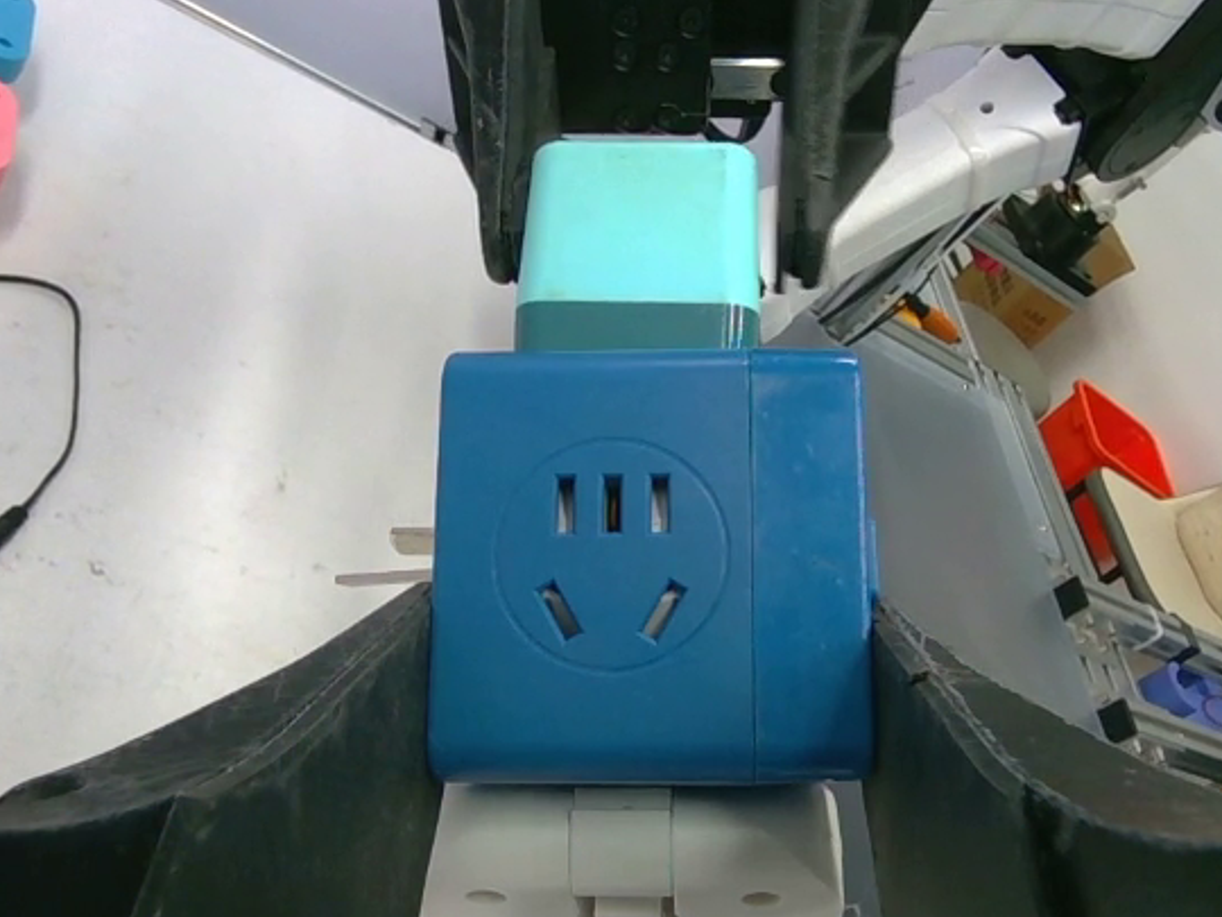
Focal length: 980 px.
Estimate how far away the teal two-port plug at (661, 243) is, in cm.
16.4
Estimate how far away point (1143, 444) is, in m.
2.529
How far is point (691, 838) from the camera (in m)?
0.136
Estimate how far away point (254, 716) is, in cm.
9.4
